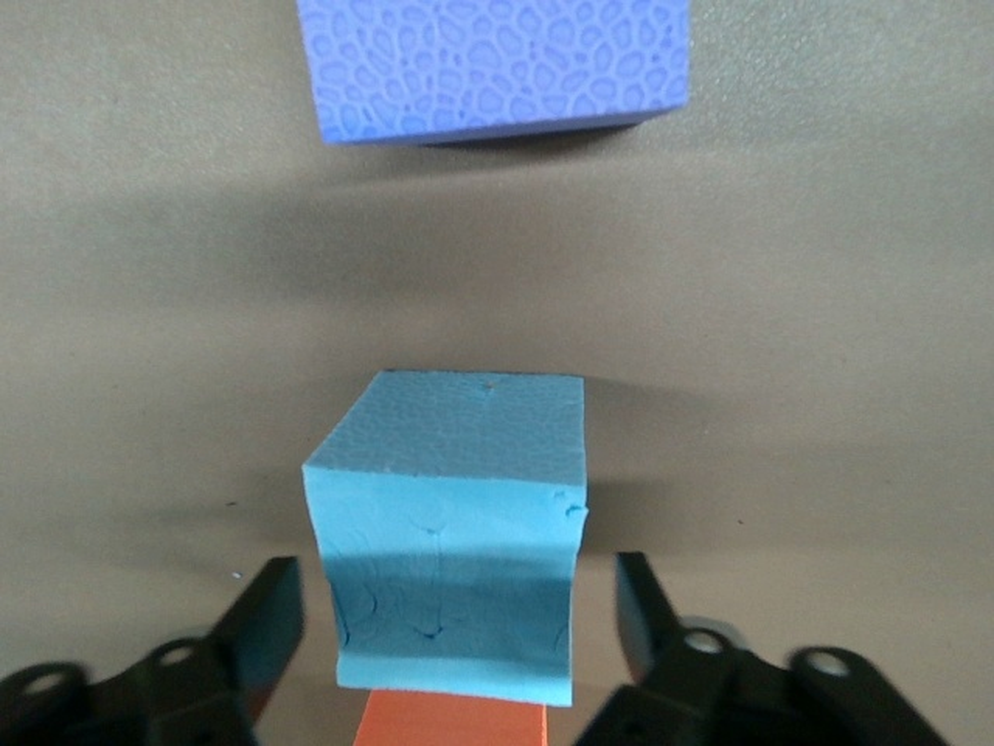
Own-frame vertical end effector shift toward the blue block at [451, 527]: Up
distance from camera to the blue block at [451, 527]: 4.9 inches
